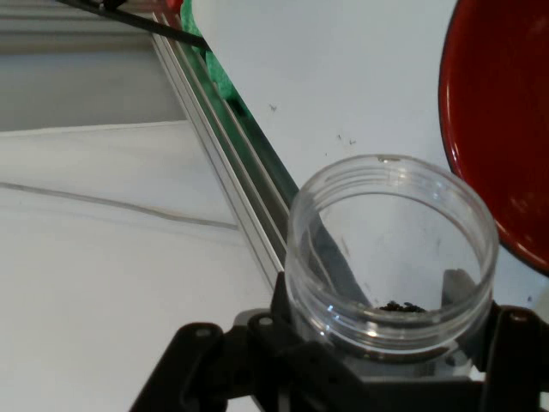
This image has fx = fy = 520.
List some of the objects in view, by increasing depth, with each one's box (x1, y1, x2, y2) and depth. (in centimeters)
red plate: [439, 0, 549, 275], 25.1 cm
green cloth: [181, 0, 239, 100], 83.8 cm

